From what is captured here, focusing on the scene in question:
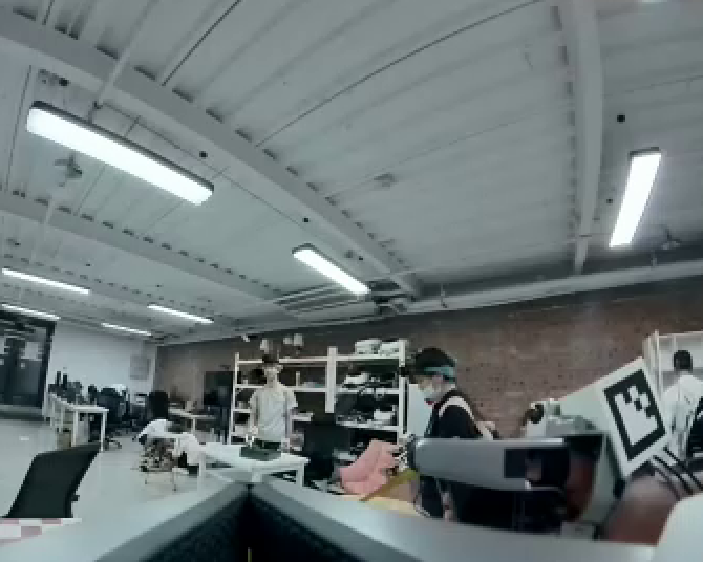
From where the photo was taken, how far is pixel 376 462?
128.72 inches

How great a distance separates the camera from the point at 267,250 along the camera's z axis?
11.720 feet

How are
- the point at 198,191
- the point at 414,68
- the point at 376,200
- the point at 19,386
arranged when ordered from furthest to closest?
the point at 19,386
the point at 376,200
the point at 198,191
the point at 414,68

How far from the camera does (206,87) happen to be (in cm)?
157.0

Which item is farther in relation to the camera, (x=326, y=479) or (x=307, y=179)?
(x=326, y=479)

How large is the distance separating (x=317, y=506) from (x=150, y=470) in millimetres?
4816

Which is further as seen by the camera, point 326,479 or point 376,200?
point 326,479

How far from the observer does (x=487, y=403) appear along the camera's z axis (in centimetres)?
372.1

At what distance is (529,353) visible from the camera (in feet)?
12.148

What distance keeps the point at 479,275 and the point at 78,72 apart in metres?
4.350

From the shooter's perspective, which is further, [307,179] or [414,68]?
[307,179]

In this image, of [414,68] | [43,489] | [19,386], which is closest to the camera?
[43,489]

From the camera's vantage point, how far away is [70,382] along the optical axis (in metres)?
3.814

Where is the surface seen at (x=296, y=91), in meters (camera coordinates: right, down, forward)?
(-0.248, -1.100, 1.729)

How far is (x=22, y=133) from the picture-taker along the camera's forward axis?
1.379 metres

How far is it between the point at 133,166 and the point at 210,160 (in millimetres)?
673

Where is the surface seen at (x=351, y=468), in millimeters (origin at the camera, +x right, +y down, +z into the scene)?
(103, 1960, 3070)

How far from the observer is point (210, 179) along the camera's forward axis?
7.663ft

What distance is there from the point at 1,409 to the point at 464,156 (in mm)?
7645

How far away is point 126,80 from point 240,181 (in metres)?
1.205

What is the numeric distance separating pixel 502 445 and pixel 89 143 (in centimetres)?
202.9

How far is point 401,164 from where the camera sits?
94.48 inches

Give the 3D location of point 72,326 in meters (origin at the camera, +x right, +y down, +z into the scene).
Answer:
(-4.854, 0.669, 4.097)
